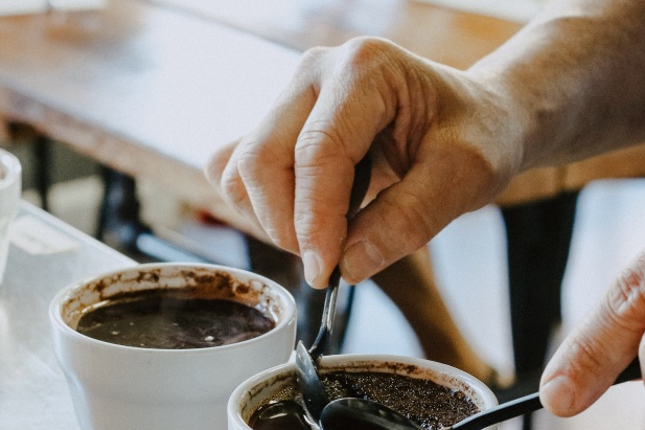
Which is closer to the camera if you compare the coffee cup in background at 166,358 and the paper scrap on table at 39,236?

the coffee cup in background

